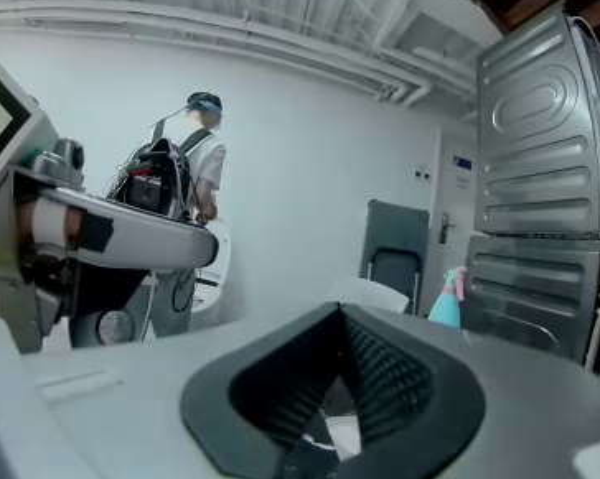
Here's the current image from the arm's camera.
what is distance of the surface at (239, 137) to the camera
(A) 2.3 feet
(B) 3.9 feet
(C) 6.8 feet
(D) 1.3 feet
C

What's the z-distance of the surface at (238, 122) from the camera?
(A) 6.7 feet
(B) 23.6 feet
(C) 12.6 feet
A

What's the as-the-crow-flies distance from the surface at (360, 137) to the surface at (239, 137)?
(A) 6.7 feet
(B) 3.7 feet
B

the surface at (460, 111) further from lens than the surface at (432, 76)
(A) No
(B) Yes
B

What is the distance between the camera and the surface at (223, 51)?
(A) 6.4 feet
(B) 3.3 feet
(C) 23.7 feet
(D) 12.3 feet
A

Estimate depth: the surface at (360, 137).
(A) 12.8 feet
(B) 7.1 feet
B

